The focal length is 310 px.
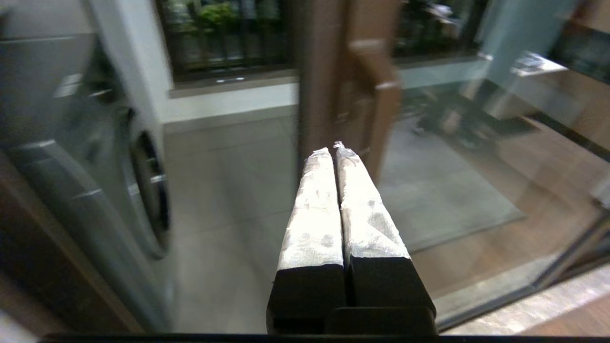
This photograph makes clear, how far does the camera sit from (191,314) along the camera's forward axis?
118.9 centimetres

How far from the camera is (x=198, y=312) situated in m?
1.191

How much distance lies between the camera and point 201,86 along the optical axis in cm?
213.8

